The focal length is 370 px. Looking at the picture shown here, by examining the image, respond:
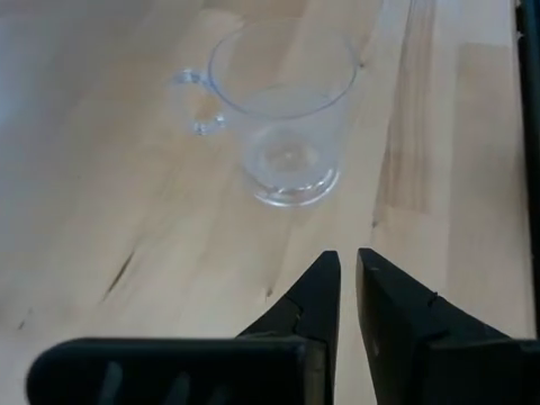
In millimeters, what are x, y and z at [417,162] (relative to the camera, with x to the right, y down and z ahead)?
(105, -28, 249)

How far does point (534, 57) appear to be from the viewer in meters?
0.285

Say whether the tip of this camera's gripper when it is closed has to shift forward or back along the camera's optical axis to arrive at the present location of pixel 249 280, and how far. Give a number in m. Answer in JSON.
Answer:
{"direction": "forward", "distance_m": 0.106}

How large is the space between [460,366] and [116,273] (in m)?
0.216

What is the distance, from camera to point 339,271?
0.291ft

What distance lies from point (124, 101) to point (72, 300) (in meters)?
0.156

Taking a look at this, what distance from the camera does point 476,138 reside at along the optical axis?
257 mm

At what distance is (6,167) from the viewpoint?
269 mm

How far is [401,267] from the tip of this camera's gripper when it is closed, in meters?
0.120

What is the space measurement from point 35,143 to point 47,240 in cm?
8.4

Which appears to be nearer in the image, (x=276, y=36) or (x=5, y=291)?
(x=5, y=291)

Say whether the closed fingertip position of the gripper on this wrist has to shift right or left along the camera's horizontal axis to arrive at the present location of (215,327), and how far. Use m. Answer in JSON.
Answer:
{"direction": "left", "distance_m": 0.050}

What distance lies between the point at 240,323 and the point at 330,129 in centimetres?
15.0

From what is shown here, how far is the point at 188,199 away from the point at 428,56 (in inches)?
9.25

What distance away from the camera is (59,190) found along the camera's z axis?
256mm

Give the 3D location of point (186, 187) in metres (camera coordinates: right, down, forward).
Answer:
(-0.055, -0.010, 0.250)

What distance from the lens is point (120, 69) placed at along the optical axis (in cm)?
31.4

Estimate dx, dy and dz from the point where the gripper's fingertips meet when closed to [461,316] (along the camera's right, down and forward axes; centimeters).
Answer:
(1.4, 0.1, -4.5)

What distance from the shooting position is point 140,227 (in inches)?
9.33

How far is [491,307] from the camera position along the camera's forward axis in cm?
19.6

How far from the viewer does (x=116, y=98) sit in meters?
0.297

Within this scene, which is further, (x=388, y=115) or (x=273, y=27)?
(x=273, y=27)

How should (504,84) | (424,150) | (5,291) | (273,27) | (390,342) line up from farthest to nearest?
(273,27) > (504,84) > (424,150) > (5,291) > (390,342)

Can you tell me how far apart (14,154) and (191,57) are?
151mm

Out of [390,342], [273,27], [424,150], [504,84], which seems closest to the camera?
[390,342]

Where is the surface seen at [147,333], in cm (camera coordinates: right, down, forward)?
(-6.5, 7.1, 20.3)

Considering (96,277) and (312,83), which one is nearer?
(96,277)
